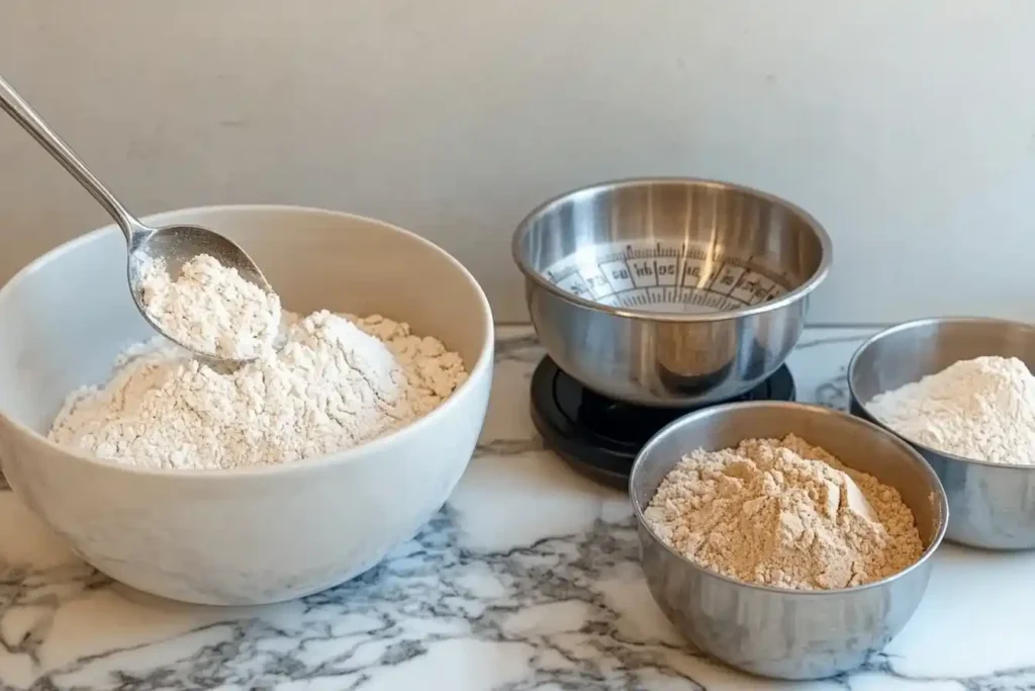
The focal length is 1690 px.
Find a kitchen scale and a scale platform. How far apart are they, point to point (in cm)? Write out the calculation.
Kitchen scale: at (661, 309), depth ~ 86.2 cm
Scale platform: at (612, 421), depth ~ 80.3 cm
Difference in the image plane ~ 6.1 cm
Depth difference = 86.2 - 80.3 = 5.9 cm
Distance = sqrt(difference in the image plane**2 + depth difference**2) = sqrt(6.1**2 + 5.9**2) = 8.5 cm
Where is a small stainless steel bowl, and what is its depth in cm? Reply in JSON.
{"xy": [772, 609], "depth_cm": 65.9}
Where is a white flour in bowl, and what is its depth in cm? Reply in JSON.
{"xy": [261, 399], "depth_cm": 72.5}
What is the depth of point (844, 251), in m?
0.890
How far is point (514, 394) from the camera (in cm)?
86.2
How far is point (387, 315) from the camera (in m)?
0.833
